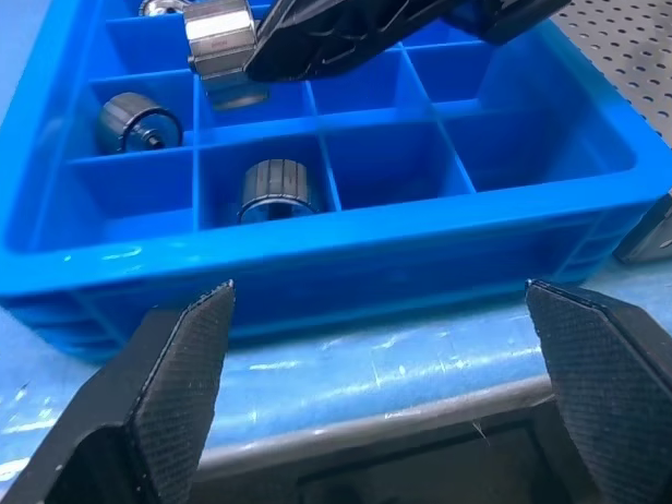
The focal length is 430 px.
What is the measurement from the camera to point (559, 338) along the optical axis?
93 millimetres

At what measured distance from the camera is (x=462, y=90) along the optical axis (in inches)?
9.57

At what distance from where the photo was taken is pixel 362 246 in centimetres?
12.7

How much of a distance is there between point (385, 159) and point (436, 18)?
76 mm

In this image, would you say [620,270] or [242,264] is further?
[620,270]

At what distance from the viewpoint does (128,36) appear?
0.776 feet

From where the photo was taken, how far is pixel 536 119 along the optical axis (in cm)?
19.5

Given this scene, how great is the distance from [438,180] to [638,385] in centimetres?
13.7

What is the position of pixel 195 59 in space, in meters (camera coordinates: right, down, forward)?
(-0.045, -0.062, 0.139)

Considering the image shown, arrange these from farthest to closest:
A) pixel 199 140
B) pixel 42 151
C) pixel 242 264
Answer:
pixel 199 140 > pixel 42 151 > pixel 242 264

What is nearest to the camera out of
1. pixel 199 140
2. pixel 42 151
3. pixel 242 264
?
pixel 242 264

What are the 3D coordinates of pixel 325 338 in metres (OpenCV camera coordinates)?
(-0.004, 0.035, 0.172)

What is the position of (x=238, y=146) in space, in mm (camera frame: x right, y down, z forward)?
(-41, -44, 180)

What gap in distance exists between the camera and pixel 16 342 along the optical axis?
168mm

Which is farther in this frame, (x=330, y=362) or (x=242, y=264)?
(x=330, y=362)

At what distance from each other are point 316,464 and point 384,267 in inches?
3.43

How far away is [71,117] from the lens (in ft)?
0.583

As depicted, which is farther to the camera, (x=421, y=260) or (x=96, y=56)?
(x=96, y=56)

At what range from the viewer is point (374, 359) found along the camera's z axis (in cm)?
16.9

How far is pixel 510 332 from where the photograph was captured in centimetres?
17.6

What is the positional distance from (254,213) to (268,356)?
5.6 cm

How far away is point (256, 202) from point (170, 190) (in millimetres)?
49

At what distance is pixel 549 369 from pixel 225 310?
75mm
